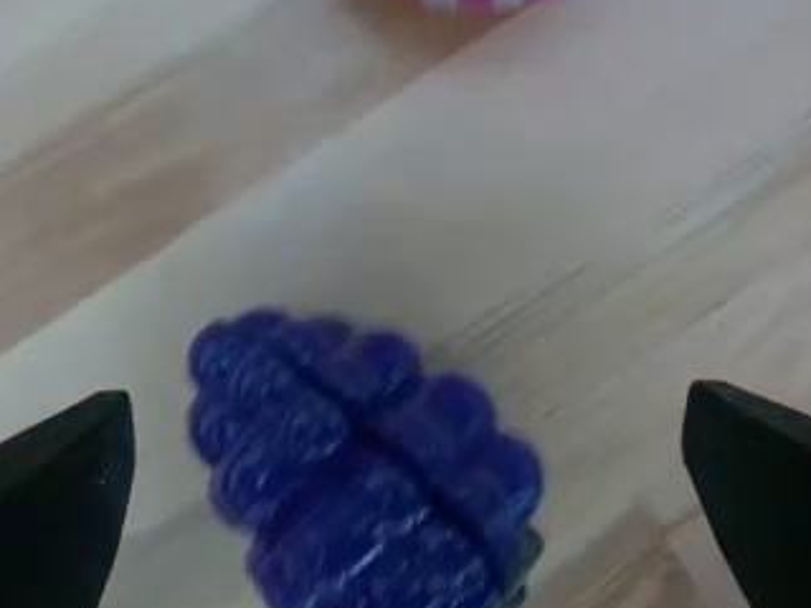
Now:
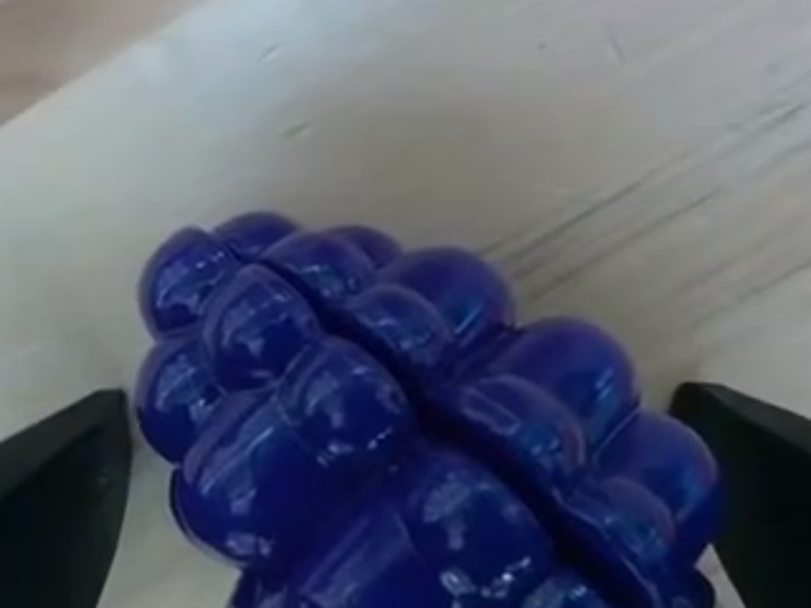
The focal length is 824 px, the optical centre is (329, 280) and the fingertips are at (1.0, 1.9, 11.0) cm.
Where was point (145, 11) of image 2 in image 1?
[251, 170]
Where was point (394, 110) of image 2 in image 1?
[412, 224]
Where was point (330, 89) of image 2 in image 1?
[370, 214]
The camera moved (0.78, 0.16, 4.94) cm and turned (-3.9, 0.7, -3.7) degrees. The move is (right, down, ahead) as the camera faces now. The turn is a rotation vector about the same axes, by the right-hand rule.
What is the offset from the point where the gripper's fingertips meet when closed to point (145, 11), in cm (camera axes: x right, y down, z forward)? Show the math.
In image 1: (251, 170)
Lens distortion: small
Corrected for the turn = (251, 170) rotated by (3.9, -0.7, 3.7) degrees = (249, 107)
Parallax in x = 249 − 145 = 104 px
Pixels from centre = 249 − 329 = -80 px
Depth = (focal length × move right − pixels from centre × move ahead) ÷ parallax = (824 × 0.78 − (-80) × 4.94) ÷ 104 = (642.72 − (-395.2)) ÷ 104 = 1037.92 ÷ 104 = 10.0 cm
Right of the camera = (x − centre x) × depth ÷ focal length = (145 − 329) × 10.0 ÷ 824 = -2.2 cm
Down from the camera = (y − centre y) × depth ÷ focal length = (11 − 280) × 10.0 ÷ 824 = -3.3 cm
From the fingertips = (right, down, depth) − fingertips = (-2.2, -3.3, 10.0) − (1.0, 1.9, 11.0) = (-3.2, -5.2, -1.0) cm
Between the fingers? no
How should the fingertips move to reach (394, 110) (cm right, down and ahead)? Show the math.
In image 1: (412, 224)
Lens distortion: small
Corrected for the turn = (412, 224) rotated by (3.9, -0.7, 3.7) degrees = (408, 173)
Parallax in y = 173 − 110 = 63 px
Pixels from centre = 173 − 280 = -107 px
Depth = (focal length × move down − pixels from centre × move ahead) ÷ parallax = (824 × 0.16 − (-107) × 4.94) ÷ 63 = (131.84 − (-528.58)) ÷ 63 = 660.42 ÷ 63 = 10.5 cm
Right of the camera = (x − centre x) × depth ÷ focal length = (394 − 329) × 10.5 ÷ 824 = 0.8 cm
Down from the camera = (y − centre y) × depth ÷ focal length = (110 − 280) × 10.5 ÷ 824 = -2.2 cm
From the fingertips = (right, down, depth) − fingertips = (0.8, -2.2, 10.5) − (1.0, 1.9, 11.0) = (-0.2, -4.1, -0.5) cm
Between the fingers? no
